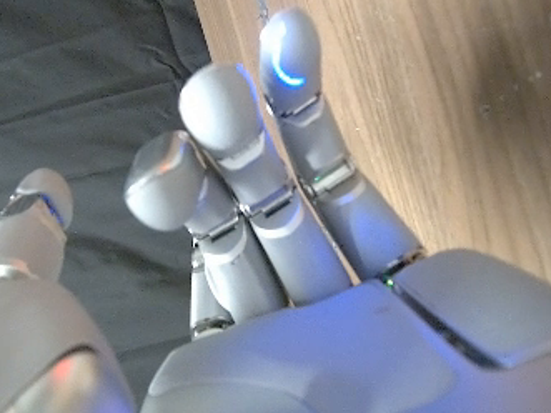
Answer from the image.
Please tell me whether the point at column 407, row 47 or the point at column 153, row 104 is farther from the camera.
Answer: The point at column 153, row 104
Find the distance between the point at column 173, row 243 and the camera.
Answer: 23.8 in
Estimate the true distance between the point at column 153, row 104 and the point at column 167, row 297.
Answer: 11.7 in
